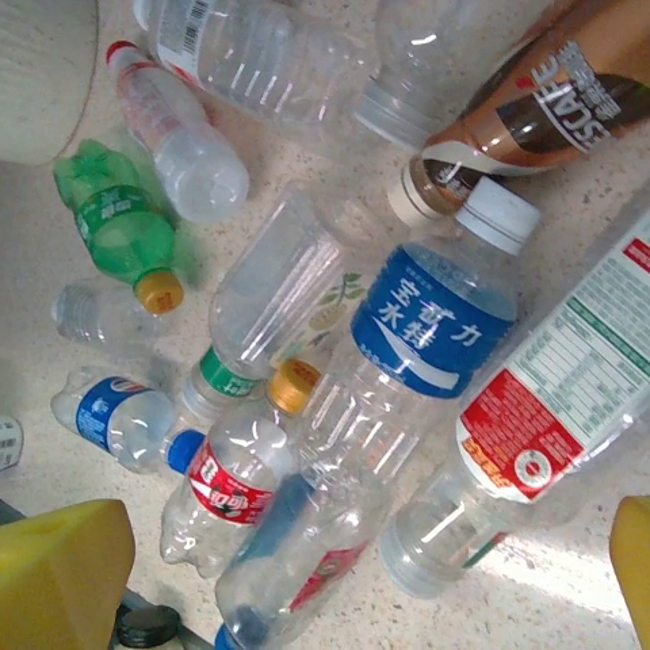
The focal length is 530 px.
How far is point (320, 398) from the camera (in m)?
0.250
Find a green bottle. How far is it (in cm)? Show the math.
Pixel: (126, 236)
Edges: (89, 250), (155, 207)
Size in pixels = √((155 - 89)² + (250 - 207)²) = 79 px
Real size ≈ 5.6 cm
Depth = focal length × real size / size in pixels = 530 × 5.6 / 79 = 37.6 cm
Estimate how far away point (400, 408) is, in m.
0.232
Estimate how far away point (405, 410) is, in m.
0.232
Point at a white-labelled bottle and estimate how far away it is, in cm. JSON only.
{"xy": [202, 172], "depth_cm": 31.7}
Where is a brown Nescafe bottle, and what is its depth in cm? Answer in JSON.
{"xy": [599, 67], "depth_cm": 17.7}
